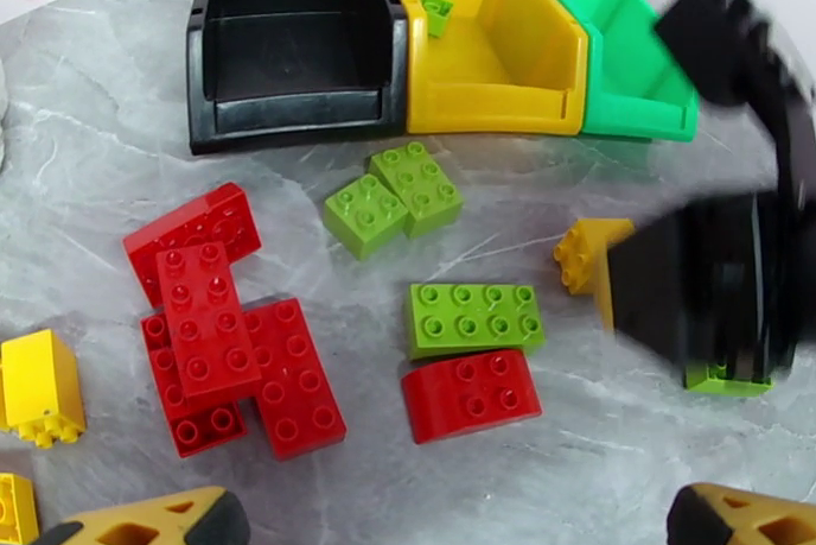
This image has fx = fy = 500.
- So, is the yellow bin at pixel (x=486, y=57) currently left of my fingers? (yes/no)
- No.
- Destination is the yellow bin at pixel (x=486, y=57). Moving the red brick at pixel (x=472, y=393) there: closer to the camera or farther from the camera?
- Farther.
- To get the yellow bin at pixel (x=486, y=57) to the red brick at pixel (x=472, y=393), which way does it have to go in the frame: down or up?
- Down.
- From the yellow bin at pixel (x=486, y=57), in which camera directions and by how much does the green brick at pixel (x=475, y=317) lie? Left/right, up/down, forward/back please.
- Left: 14 mm, down: 193 mm and back: 136 mm.
